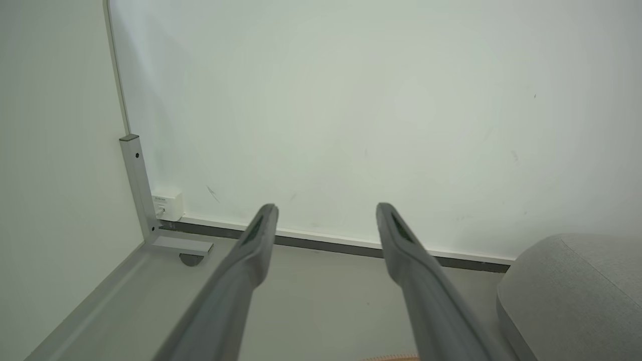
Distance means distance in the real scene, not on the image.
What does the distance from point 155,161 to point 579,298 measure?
3.629ft

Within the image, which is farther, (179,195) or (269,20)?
(179,195)

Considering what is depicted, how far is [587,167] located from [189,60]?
3.855 ft

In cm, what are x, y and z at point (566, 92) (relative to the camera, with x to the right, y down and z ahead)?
(64.1, -26.3, 60.6)

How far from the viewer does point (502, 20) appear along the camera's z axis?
54.7 centimetres

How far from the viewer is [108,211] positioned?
543 mm

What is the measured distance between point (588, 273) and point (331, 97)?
67.6 centimetres

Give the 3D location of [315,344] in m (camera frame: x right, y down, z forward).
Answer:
(-0.017, 0.366, 0.582)

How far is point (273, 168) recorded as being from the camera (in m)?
0.74

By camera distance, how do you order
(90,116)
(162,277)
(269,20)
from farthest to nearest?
(162,277) > (269,20) > (90,116)

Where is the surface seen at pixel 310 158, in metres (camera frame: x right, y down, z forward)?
(-0.034, -0.100, 0.726)

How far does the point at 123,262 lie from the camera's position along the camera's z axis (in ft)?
2.00

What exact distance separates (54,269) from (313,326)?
0.55 meters

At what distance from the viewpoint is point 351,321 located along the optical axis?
64.8 cm

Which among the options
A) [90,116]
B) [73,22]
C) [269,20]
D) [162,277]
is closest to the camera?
[73,22]

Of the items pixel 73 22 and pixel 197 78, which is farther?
pixel 197 78

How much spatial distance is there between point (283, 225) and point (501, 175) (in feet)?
2.30

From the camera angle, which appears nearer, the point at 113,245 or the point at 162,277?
the point at 113,245

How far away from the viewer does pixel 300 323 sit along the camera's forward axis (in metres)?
0.62

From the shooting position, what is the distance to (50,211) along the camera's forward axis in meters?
0.41

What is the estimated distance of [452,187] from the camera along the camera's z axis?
29.46 inches

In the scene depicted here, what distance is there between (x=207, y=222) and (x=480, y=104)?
35.48 inches

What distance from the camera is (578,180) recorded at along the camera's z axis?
0.71 meters
